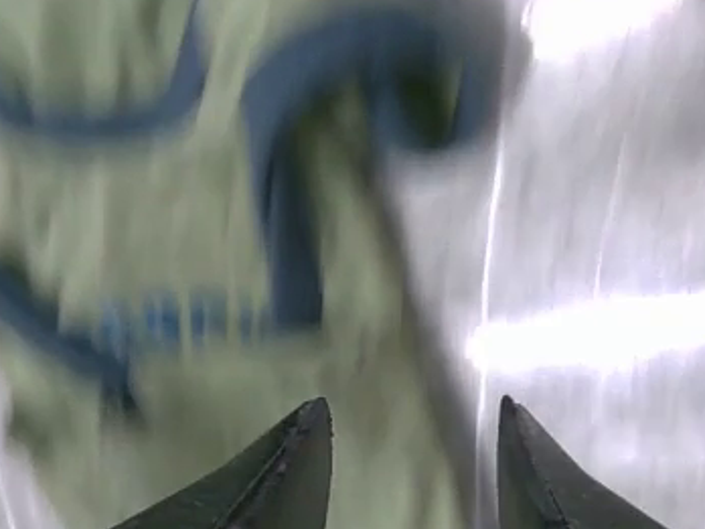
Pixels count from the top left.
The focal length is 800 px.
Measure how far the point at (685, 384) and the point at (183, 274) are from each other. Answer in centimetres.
Close to 18.9 cm.

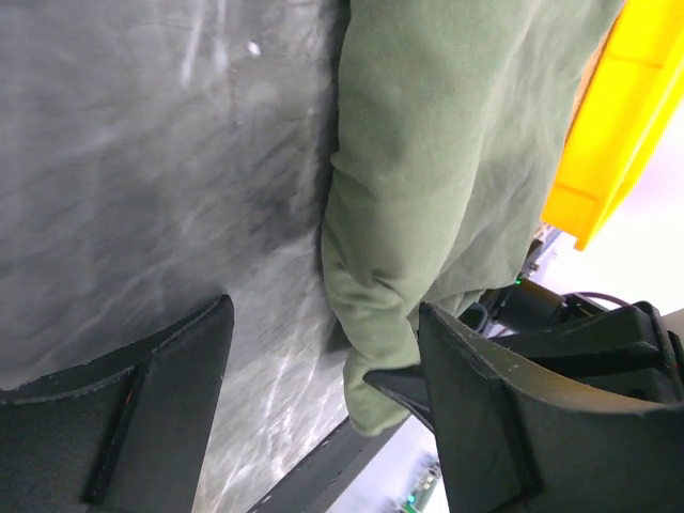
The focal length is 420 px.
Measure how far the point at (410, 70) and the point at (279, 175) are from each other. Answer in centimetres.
Close to 5.4 cm.

